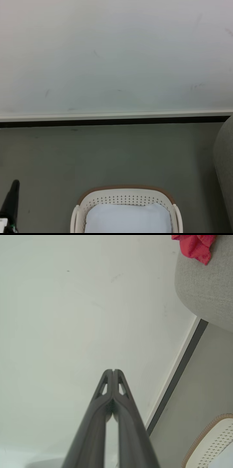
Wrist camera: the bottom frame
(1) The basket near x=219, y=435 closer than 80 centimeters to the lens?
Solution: Yep.
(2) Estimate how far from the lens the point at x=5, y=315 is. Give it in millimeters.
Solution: 589 millimeters.
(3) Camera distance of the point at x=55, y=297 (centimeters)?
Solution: 58.7 centimeters.
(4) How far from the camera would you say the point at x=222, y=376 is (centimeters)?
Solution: 57.3 centimeters.
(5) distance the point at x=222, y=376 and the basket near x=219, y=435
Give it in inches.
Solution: 9.3 inches.
